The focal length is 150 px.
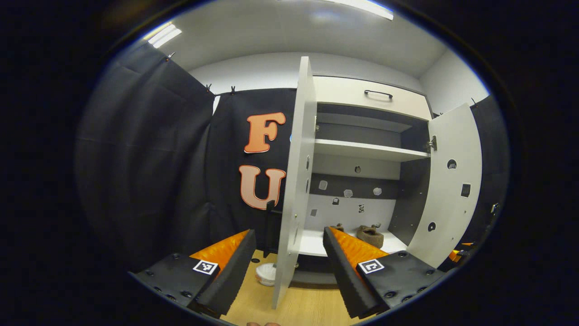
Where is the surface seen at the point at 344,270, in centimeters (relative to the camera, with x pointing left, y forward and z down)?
(-3.7, 6.7, 7.9)

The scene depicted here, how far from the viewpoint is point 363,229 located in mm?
611

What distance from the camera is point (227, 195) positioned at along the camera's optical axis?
0.926m

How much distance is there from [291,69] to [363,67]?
0.708 m

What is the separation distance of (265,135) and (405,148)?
0.862 metres

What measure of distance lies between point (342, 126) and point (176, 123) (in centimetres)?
99.2

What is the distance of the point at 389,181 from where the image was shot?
0.666 meters

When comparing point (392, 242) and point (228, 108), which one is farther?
point (228, 108)

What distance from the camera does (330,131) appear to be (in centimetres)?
74.0

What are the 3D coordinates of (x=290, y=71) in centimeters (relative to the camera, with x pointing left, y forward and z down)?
(-1.4, 100.4, -92.9)

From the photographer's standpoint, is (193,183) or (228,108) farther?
(228,108)

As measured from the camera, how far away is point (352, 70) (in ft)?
3.074

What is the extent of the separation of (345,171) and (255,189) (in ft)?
1.830

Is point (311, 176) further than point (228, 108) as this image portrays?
No

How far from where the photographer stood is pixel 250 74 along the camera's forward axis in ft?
3.476

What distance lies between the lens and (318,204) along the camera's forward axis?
28.66 inches

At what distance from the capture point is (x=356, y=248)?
0.092m

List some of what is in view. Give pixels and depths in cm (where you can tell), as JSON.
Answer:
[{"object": "black handle", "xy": [377, 94], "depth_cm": 43.4}, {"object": "wooden floor", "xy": [312, 308]}, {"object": "white shoe cabinet", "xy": [370, 152]}]
